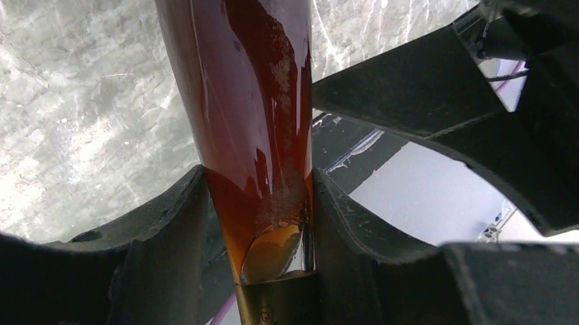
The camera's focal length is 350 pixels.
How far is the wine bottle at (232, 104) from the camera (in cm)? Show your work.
Real size: about 4.8 cm
Edge pixels: (187, 111), (310, 94)
Size in the image = sqrt((310 - 187)^2 + (111 - 94)^2) = 124 px
Depth = focal length * real size / size in the image = 350 * 4.8 / 124 = 13.5 cm
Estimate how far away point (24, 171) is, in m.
0.229
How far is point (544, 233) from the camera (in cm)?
12.9
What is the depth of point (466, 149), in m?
0.143
